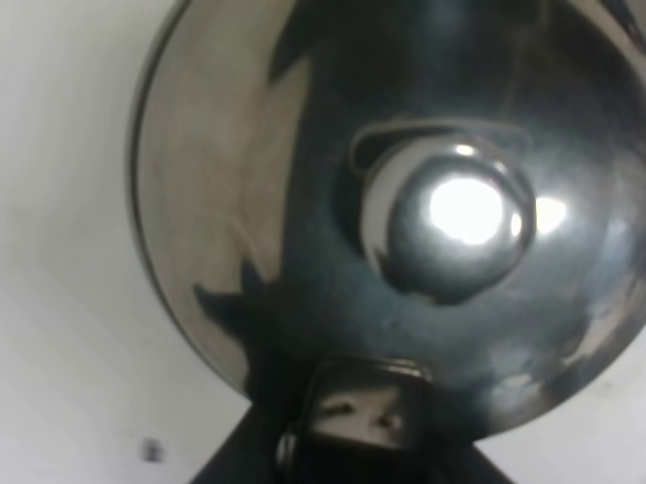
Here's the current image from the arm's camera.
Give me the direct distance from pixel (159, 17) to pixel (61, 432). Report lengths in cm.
About 17.4 centimeters
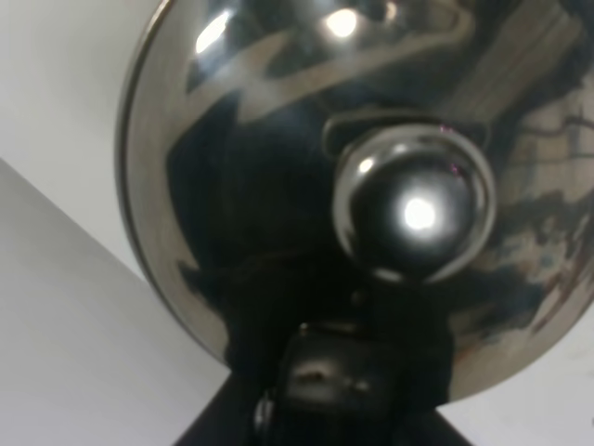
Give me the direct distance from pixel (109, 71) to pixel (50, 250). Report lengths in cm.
About 19.7 centimeters
